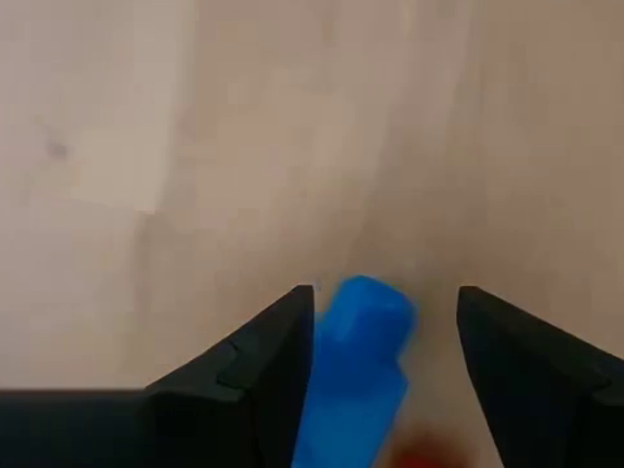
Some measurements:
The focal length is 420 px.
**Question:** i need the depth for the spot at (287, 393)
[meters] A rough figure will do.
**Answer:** 0.08

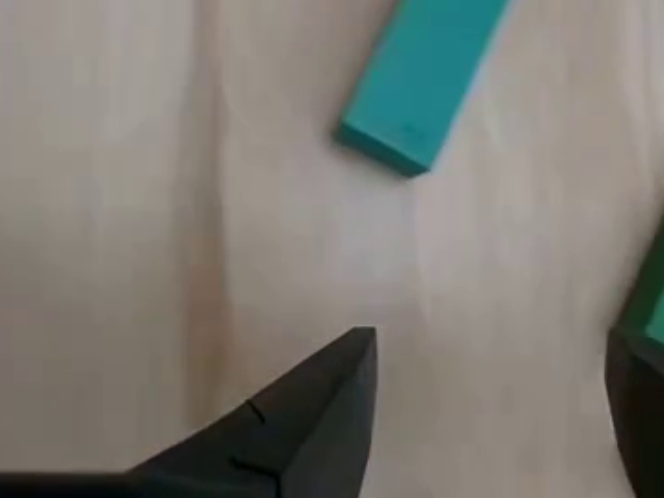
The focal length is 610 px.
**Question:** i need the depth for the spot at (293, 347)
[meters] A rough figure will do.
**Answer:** 0.15

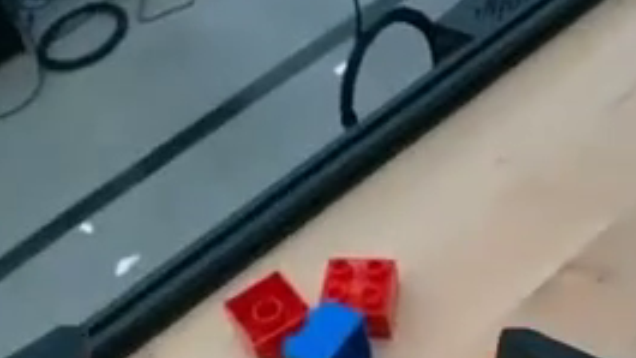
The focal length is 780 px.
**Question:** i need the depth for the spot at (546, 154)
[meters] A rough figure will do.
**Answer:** 0.42

